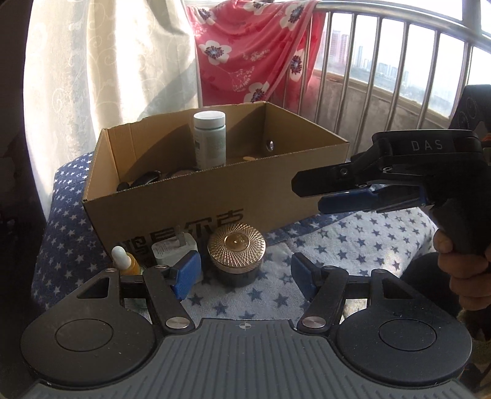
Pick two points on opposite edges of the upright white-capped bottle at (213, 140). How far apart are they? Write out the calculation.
Physical size ≈ 4.8 cm
Endpoints: (194, 140), (226, 140)
Apparent size = 226 - 194 = 32 px
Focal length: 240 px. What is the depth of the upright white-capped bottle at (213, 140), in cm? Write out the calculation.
Distance from the camera = focal length · physical size / apparent size = 240 · 4.8 / 32 = 36.0 cm
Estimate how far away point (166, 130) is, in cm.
34.2
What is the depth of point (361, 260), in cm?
24.4
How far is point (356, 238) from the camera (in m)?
0.272
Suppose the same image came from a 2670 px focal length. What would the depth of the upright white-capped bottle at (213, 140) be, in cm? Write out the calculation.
Distance from the camera = focal length · physical size / apparent size = 2670 · 4.8 / 32 = 400.5 cm
